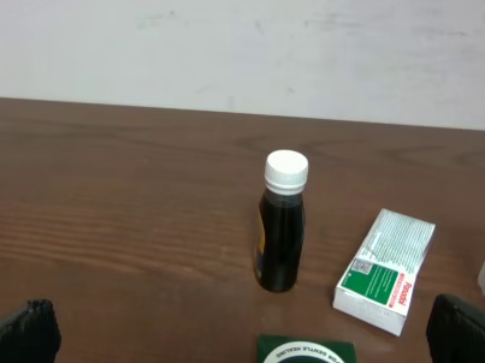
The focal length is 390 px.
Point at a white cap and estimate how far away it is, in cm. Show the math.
Location: (285, 161)
Edges: (286, 150), (286, 194)
Apparent size = 194 - 150 = 44 px
Actual size: about 3.1 cm
Depth = focal length * actual size / apparent size = 390 * 3.1 / 44 = 27.5 cm
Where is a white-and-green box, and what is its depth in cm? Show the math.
Location: (373, 290)
Edges: (353, 259), (414, 279)
Apparent size = sqrt((414 - 353)^2 + (279 - 259)^2) = 64 px
Actual size: about 4.6 cm
Depth = focal length * actual size / apparent size = 390 * 4.6 / 64 = 28.0 cm
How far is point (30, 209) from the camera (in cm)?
39.6
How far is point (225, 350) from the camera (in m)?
0.27
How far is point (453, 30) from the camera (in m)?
0.52
